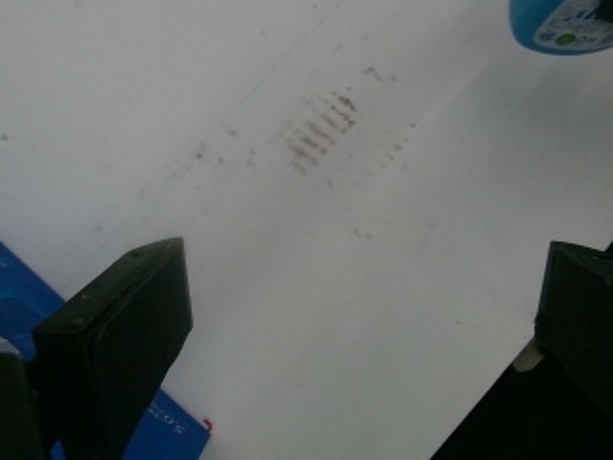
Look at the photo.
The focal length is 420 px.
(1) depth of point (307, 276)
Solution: Approximately 32.6 centimeters.
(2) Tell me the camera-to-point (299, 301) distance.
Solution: Approximately 32.5 centimeters.
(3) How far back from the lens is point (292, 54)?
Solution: Approximately 33.8 centimeters.
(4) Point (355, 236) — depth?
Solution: Approximately 32.9 centimeters.
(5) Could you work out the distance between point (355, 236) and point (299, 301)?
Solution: Approximately 6.7 centimeters.
